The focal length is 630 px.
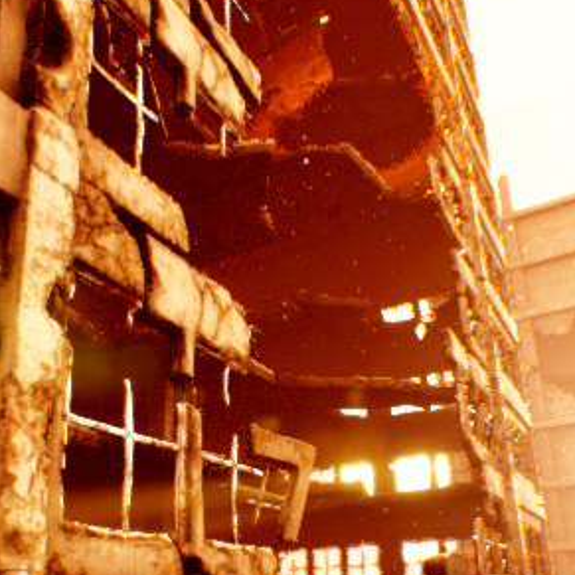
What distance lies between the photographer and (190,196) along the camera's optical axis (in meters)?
14.7

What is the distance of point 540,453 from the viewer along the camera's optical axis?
3286cm

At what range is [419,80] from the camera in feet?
68.1

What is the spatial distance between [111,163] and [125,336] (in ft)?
32.0

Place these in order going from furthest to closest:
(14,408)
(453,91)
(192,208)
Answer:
1. (453,91)
2. (192,208)
3. (14,408)

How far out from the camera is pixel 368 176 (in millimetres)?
18548

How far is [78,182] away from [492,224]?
22.0 metres

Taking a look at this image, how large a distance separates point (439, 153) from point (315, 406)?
7.76 metres

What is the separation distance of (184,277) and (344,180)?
1361cm

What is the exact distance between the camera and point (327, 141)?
22710 millimetres

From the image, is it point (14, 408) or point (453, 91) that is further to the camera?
point (453, 91)

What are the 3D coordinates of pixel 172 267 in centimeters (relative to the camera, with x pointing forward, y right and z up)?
(552, -100, 13)

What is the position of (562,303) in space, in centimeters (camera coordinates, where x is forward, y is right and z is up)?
(3550, 1445, -120)

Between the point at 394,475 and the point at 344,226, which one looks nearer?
the point at 344,226

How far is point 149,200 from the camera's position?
5481mm

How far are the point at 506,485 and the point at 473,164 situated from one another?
1151cm

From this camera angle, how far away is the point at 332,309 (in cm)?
1962

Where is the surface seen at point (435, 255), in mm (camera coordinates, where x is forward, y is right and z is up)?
(23606, 5148, 883)

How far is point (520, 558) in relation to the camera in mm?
15014

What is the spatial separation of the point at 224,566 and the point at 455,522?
17810 mm

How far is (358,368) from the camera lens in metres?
24.8

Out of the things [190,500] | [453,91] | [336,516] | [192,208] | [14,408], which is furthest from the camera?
[453,91]

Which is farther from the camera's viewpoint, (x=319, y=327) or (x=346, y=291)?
(x=346, y=291)
